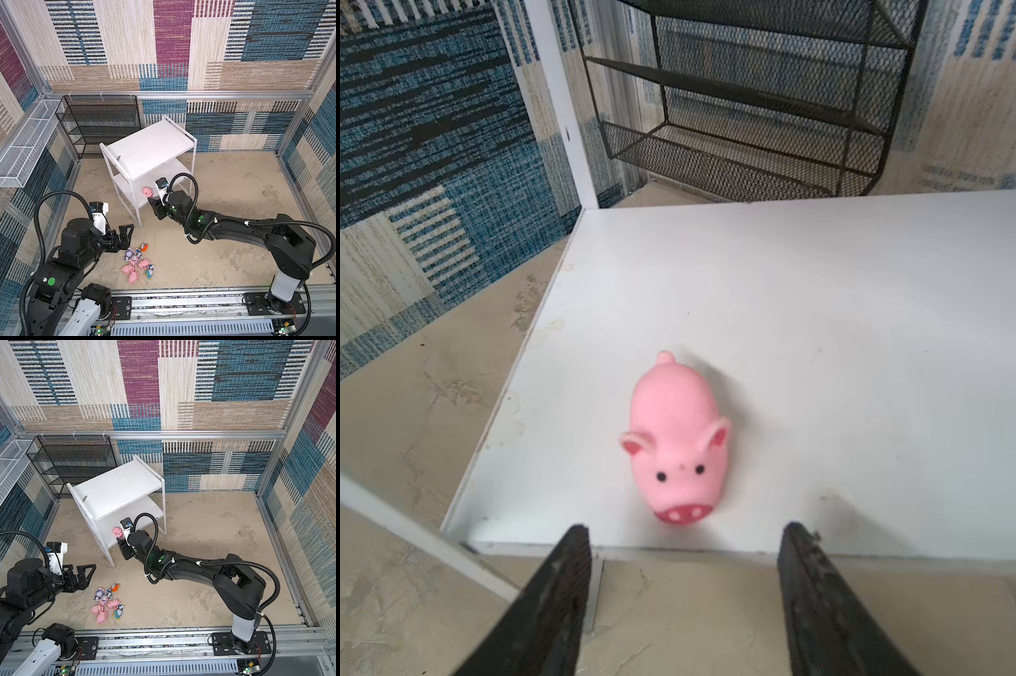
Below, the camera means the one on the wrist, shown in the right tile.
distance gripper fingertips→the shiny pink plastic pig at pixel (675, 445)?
2.7 cm
